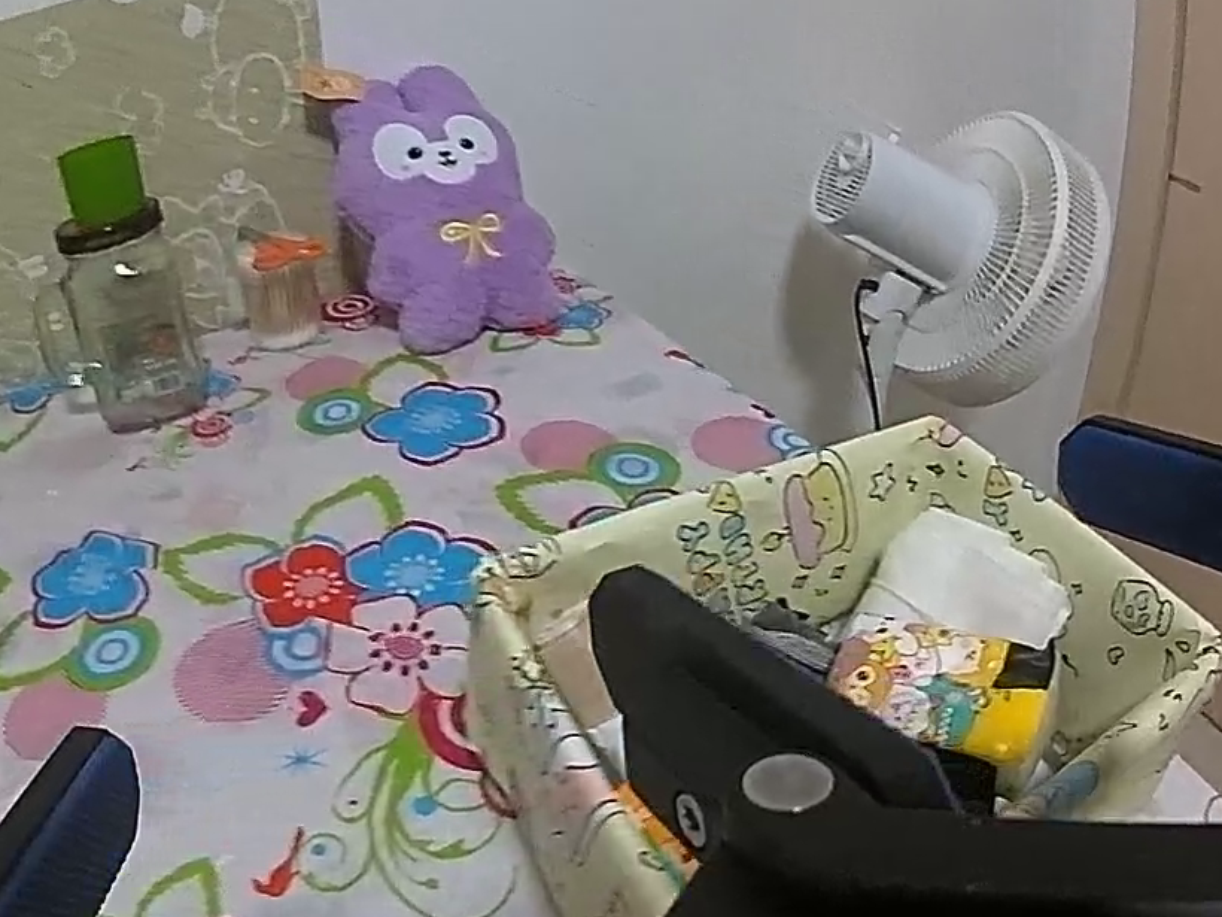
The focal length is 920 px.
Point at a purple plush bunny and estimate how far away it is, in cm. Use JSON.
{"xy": [428, 173], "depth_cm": 60.9}
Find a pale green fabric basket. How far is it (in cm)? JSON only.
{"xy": [801, 530], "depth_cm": 31.1}
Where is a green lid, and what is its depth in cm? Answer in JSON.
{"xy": [96, 173], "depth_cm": 50.3}
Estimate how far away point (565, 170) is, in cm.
75.9
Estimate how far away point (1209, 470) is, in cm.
10.7
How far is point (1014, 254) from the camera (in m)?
0.674
